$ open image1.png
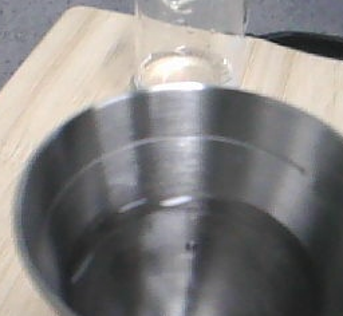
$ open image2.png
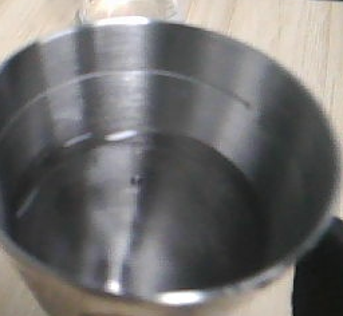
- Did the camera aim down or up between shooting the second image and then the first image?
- up
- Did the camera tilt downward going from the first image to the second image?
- yes
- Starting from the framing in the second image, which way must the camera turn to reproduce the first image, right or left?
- left
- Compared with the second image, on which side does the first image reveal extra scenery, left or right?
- left
